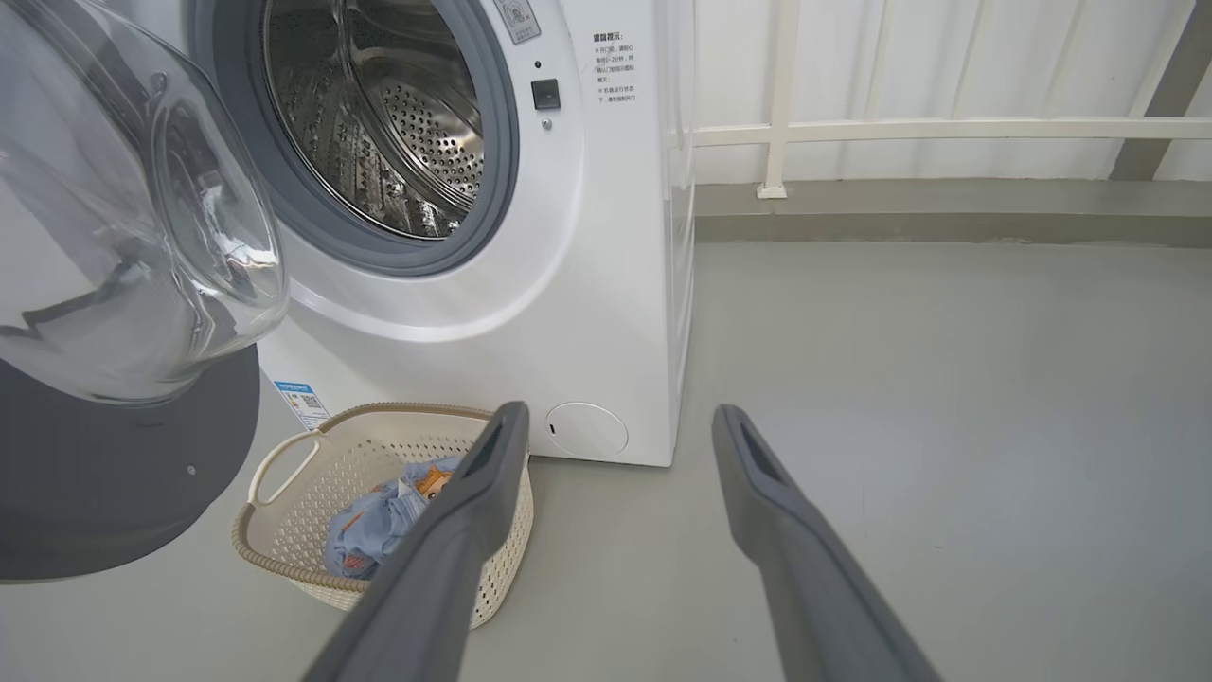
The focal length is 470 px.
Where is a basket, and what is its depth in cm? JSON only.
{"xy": [384, 434], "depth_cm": 60.5}
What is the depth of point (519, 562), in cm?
53.2
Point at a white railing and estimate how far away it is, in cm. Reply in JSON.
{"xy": [902, 129], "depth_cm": 105.3}
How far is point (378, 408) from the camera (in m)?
0.590
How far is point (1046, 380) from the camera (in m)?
0.671
